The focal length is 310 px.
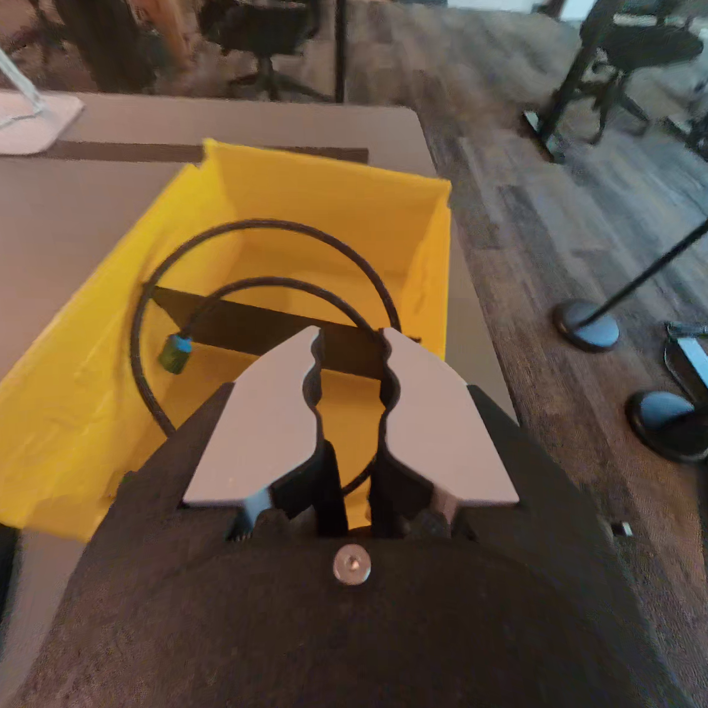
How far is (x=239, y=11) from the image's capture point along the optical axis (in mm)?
1258

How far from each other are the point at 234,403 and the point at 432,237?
0.23 m

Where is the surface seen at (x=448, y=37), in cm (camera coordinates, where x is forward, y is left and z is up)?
(280.8, -85.3, 288.9)

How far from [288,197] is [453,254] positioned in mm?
197

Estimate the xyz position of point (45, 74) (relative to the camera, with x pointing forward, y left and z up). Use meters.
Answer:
(1.952, 1.981, 1.794)

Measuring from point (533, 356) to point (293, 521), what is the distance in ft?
3.95

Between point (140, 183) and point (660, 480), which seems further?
point (660, 480)

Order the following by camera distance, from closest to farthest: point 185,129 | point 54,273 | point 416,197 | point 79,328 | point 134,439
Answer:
point 79,328 < point 134,439 < point 416,197 < point 54,273 < point 185,129

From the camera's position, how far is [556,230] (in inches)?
60.53

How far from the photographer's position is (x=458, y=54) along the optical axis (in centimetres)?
261.5

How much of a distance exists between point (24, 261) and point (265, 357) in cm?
39.0

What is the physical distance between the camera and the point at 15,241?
33.0cm

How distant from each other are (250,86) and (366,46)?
4.242 feet

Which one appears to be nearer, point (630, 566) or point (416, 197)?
point (416, 197)

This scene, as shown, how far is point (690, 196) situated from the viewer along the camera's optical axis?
174.9 centimetres

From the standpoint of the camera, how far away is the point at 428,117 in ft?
6.67

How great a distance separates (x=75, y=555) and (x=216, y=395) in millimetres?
215

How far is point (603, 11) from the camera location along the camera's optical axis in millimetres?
1489

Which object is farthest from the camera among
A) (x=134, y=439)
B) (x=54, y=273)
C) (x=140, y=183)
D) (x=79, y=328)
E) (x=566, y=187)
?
(x=566, y=187)

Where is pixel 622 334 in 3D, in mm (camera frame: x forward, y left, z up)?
(1241, -1063, 79)

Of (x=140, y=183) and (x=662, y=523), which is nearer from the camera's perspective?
(x=140, y=183)

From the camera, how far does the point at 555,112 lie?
1.81 meters

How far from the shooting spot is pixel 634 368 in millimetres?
1169
